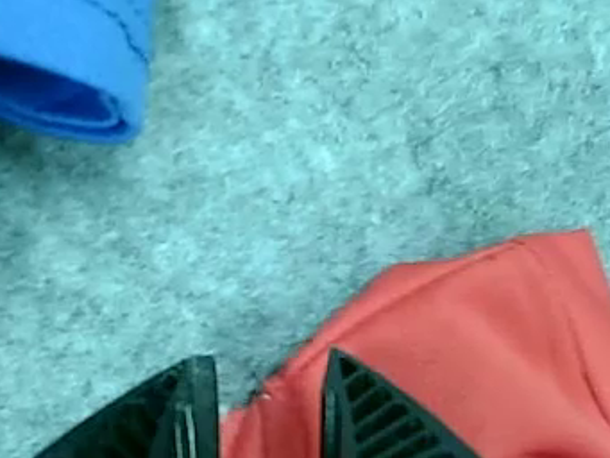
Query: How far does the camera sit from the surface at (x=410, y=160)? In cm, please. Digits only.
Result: 15.5
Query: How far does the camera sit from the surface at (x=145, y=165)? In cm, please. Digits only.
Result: 13.7
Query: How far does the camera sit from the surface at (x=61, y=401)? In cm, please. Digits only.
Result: 13.7
